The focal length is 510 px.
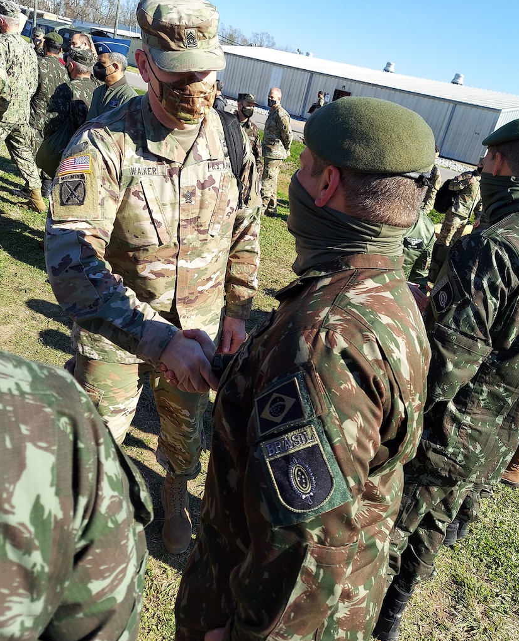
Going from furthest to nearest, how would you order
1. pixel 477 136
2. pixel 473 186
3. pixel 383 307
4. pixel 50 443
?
pixel 477 136
pixel 473 186
pixel 383 307
pixel 50 443

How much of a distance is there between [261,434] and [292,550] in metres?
0.27

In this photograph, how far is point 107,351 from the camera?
241 cm

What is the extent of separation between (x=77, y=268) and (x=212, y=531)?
1089 millimetres

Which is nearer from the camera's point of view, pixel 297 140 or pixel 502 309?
pixel 502 309

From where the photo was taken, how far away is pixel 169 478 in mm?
2910

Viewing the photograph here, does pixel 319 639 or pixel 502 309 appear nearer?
pixel 319 639

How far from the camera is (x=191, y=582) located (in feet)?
5.47

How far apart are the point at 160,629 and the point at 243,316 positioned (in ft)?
5.36

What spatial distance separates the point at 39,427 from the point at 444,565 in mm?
3269

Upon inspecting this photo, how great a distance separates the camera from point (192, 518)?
3.25 m

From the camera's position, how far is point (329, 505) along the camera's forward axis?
3.73 feet

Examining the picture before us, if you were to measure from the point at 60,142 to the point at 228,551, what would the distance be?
508 cm

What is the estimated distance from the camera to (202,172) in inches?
94.7

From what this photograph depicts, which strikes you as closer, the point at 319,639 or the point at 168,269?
the point at 319,639

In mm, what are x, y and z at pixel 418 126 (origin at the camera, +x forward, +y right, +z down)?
(1373, 426, -522)

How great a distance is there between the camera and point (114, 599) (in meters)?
0.96

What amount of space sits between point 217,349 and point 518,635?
2.38 meters

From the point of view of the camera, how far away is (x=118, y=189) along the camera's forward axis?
221 cm

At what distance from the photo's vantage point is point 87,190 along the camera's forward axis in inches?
82.6

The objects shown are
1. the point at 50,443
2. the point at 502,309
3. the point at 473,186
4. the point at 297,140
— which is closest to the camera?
the point at 50,443

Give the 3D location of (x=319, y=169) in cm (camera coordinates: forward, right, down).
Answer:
(142, 17, -42)

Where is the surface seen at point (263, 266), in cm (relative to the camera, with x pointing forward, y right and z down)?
(751, 6, -80)
